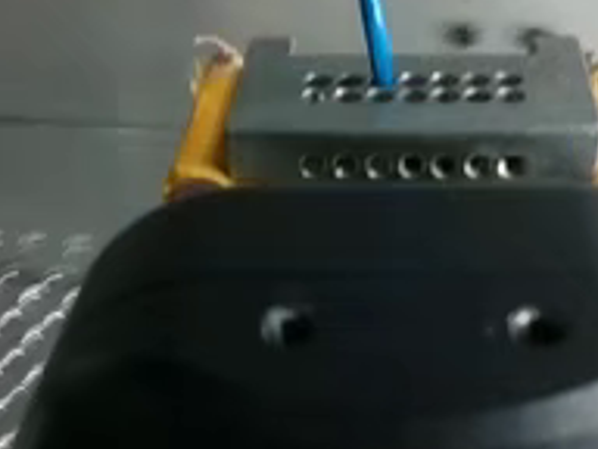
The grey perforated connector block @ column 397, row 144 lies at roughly 11.9 cm from the camera.
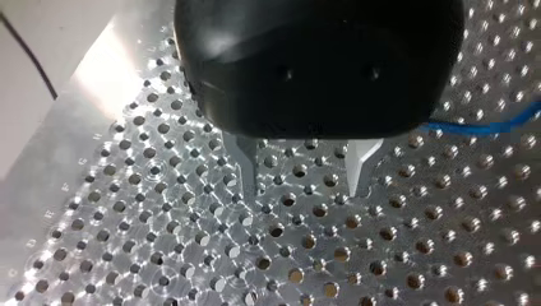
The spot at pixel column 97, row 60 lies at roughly 30.1 cm from the camera.
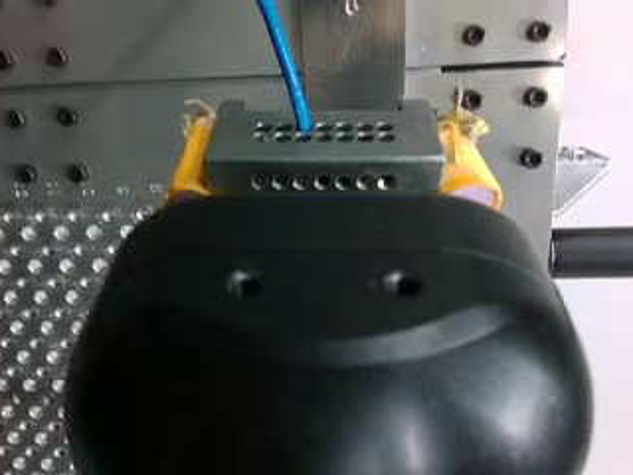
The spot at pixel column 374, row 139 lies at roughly 12.4 cm from the camera.
